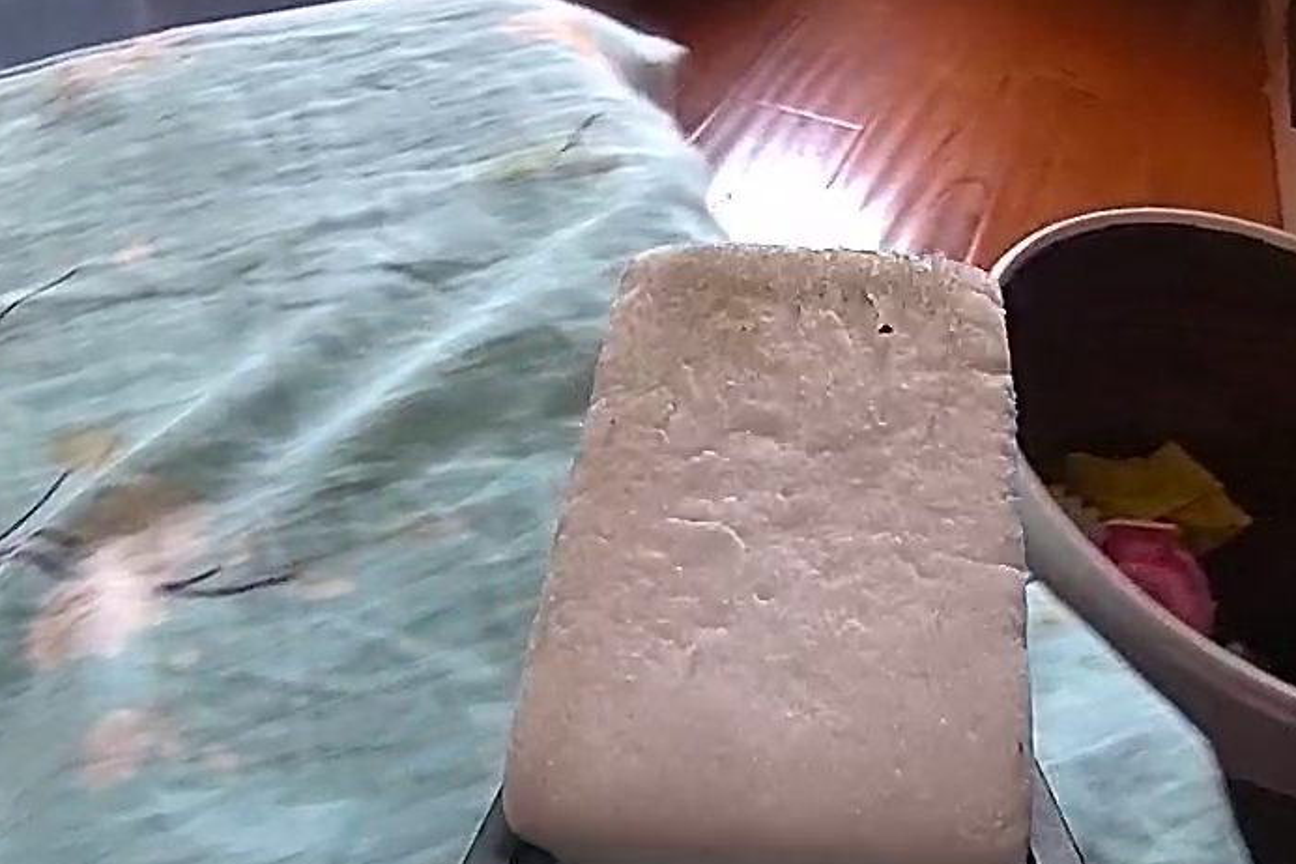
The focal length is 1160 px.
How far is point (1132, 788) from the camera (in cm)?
18.0
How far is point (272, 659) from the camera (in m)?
0.178
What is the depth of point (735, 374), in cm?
12.6
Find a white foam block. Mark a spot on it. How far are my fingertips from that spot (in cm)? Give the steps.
Where the fingertips would meet: pixel (760, 791), depth ≈ 13.1 cm
White foam block: pixel (773, 700), depth ≈ 10.1 cm
Ahead = object depth - fingertip depth = 10.1 - 13.1 = -3.0 cm
Right of the fingertips ≈ 0.1 cm
Down from the fingertips ≈ -1.6 cm
Distance = √(ahead² + right² + down²) = √((-3.0)² + 0.1² + (-1.6)²) = 3.4 cm
